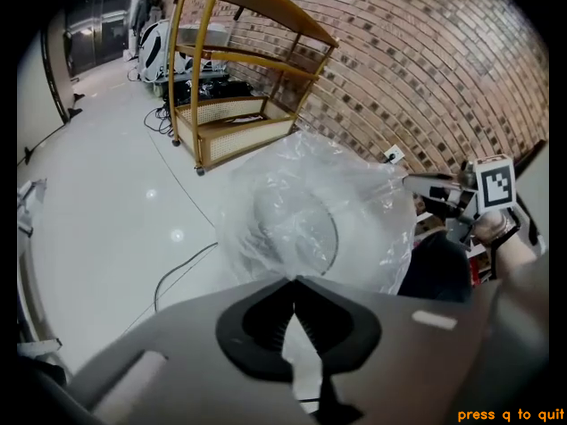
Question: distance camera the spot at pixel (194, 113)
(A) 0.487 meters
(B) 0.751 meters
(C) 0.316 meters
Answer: C

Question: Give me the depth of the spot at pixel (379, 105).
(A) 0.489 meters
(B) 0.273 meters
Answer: A

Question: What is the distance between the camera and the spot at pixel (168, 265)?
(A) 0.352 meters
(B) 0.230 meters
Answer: A

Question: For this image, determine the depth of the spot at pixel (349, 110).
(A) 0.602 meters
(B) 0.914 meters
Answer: A

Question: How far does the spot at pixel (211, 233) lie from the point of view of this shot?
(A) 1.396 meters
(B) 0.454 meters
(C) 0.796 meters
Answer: B

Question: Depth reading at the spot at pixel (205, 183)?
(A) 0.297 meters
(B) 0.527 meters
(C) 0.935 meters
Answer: B

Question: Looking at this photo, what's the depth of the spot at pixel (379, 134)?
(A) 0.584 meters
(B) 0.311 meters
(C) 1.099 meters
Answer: A

